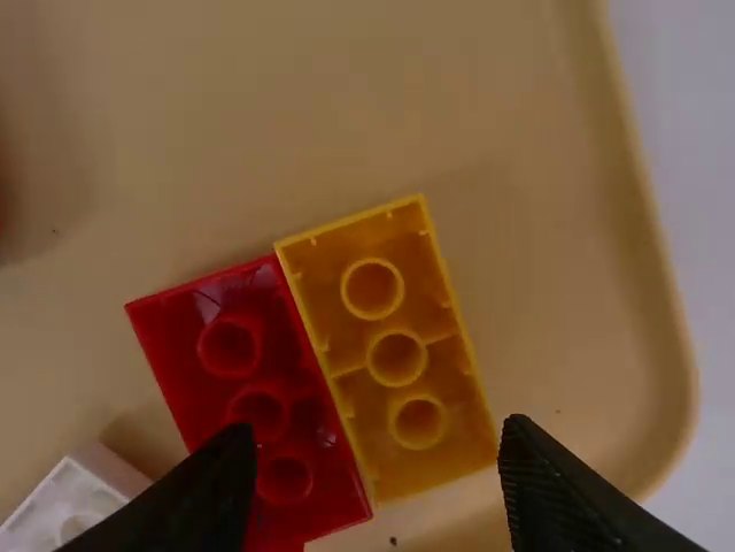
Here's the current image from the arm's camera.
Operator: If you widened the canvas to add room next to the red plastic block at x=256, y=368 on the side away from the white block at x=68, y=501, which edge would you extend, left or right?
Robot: Right.
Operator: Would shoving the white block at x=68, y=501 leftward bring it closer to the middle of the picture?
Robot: No.
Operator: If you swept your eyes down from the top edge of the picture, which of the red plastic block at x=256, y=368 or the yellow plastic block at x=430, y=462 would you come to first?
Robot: The red plastic block.
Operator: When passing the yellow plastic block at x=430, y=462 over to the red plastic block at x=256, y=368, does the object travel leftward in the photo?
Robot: Yes.
